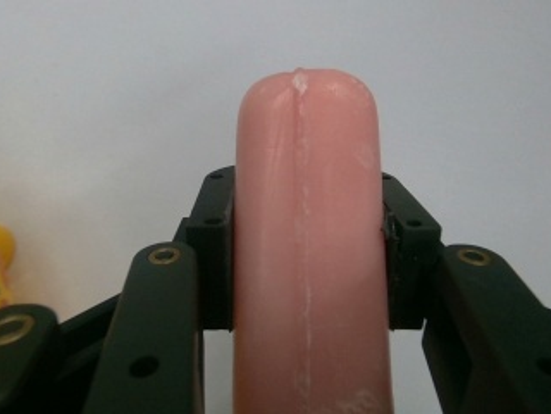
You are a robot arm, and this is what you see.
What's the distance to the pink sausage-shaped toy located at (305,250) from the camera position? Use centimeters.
about 7.4 cm

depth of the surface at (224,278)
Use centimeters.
about 8.0 cm

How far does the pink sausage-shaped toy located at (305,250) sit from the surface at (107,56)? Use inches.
about 8.3 in

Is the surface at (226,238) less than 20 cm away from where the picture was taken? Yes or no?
yes

